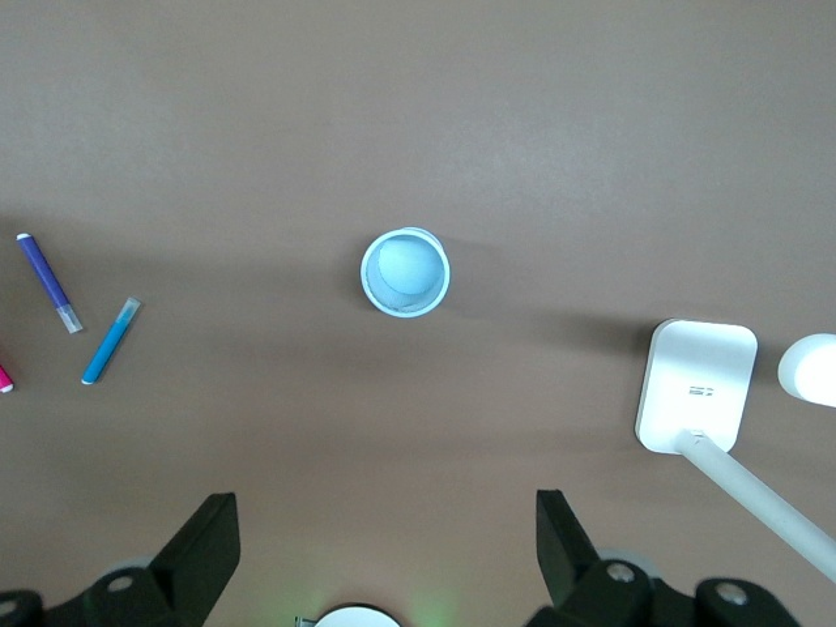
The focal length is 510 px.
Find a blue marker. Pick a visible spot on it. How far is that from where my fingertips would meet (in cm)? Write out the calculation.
Where the fingertips would meet: pixel (387, 499), depth ≈ 16.4 cm
Blue marker: pixel (28, 242), depth ≈ 61.3 cm
Forward = object depth - fingertip depth = 61.3 - 16.4 = 44.9 cm
Right of the fingertips ≈ -47.0 cm
Down from the fingertips ≈ -14.9 cm
Distance = sqrt(forward^2 + right^2 + down^2) = sqrt(44.9^2 + (-47.0)^2 + (-14.9)^2) = 66.7 cm
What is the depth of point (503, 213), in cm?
58.8
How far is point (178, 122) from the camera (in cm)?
58.5
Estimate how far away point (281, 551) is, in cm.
69.5
